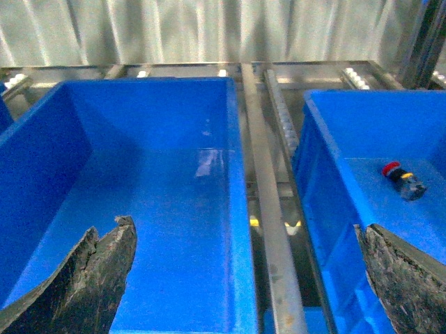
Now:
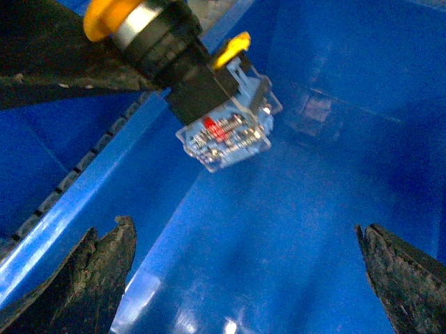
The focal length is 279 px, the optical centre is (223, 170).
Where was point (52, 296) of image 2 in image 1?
on the gripper
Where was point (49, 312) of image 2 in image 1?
on the gripper
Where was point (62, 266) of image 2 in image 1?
on the gripper
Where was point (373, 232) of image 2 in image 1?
on the gripper
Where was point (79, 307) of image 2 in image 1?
on the gripper
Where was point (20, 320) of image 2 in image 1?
on the gripper
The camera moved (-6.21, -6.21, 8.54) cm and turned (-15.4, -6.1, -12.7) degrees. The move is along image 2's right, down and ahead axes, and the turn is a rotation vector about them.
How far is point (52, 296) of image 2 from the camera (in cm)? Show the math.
Match in image 1: it moves with the camera, so can't triangulate
Depth by eye ~ 6.5 cm
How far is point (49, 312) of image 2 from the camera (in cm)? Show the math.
Match in image 1: it moves with the camera, so can't triangulate
Depth by eye ~ 6.2 cm
